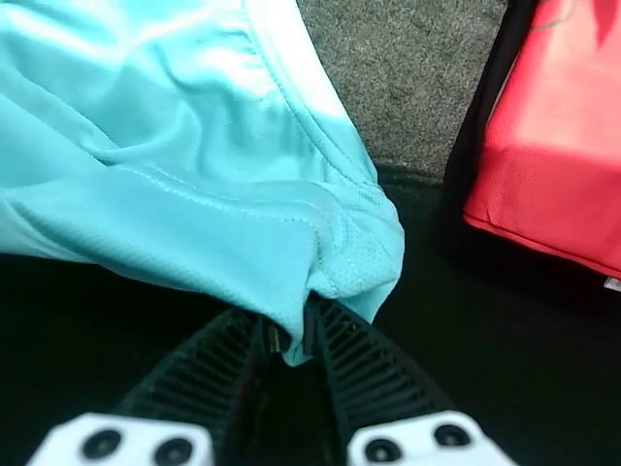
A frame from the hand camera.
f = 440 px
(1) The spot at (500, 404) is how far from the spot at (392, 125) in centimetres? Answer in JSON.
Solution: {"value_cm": 18.2}
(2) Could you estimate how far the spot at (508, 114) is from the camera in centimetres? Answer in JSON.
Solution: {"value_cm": 19.3}
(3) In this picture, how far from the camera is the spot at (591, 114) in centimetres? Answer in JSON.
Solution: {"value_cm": 18.8}
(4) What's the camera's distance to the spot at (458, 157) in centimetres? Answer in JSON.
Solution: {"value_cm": 24.7}
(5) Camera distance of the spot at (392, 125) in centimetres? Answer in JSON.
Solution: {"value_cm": 24.1}
